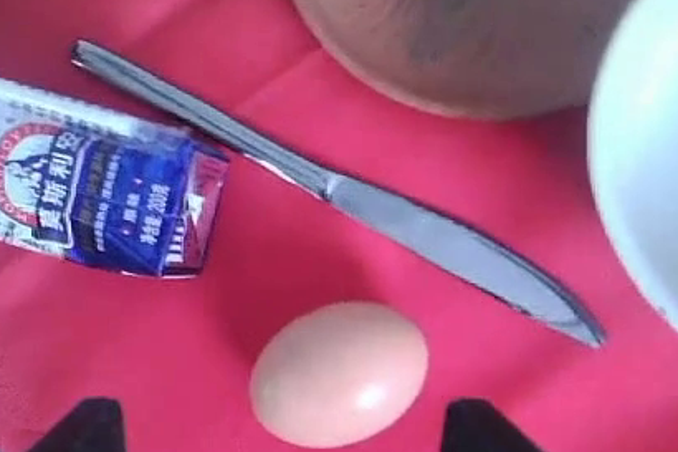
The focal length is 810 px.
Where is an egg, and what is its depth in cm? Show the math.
Location: (343, 370)
Endpoints: (257, 416), (422, 333)
Apparent span = √((422 − 257)² + (416 − 333)²) = 185 px
Real span ≈ 5.8 cm
Distance = focal length × real span ÷ apparent span = 810 × 5.8 ÷ 185 = 25.4 cm
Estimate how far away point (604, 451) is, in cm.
26.0
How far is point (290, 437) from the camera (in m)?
0.25
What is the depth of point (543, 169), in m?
0.27
